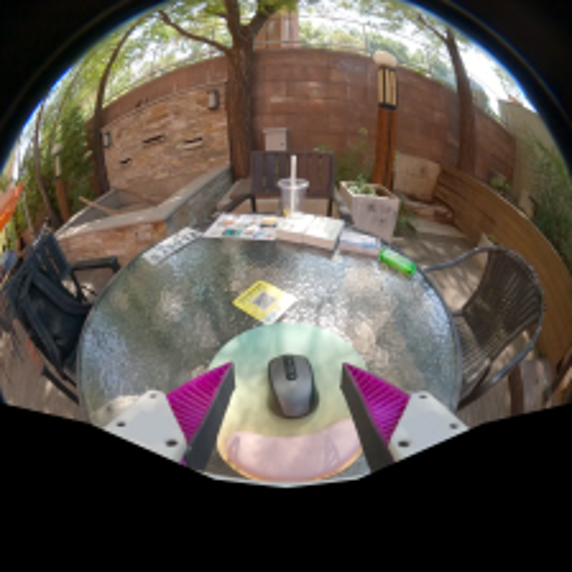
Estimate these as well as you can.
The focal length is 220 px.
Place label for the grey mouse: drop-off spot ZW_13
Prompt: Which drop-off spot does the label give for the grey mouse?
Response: Drop-off spot ZW_13

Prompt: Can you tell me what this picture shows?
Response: It shows a gripper reaching over a glass outdoor table that holds a computer mouse on a pastel mat, a yellow card, some printed items and a drink cup.

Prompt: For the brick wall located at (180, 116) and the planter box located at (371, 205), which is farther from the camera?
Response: The brick wall is farther.

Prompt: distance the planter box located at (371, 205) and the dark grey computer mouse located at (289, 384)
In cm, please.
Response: Best guess: 169.6cm.

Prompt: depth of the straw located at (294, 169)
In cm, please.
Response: Its depth is about 58.5cm.

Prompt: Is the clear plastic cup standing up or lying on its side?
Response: The cup is standing upright with a straw in it.

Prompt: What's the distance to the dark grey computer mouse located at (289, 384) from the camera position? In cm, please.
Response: Approximately 24.6cm.

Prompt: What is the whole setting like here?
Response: This is a shady outdoor patio enclosed by brick and stone walls, with trees and other greenery around it. A round glass table fills the middle, with dark chairs around it and various small items on top. A gripper with magenta-sided fingers reaches in from the near edge.

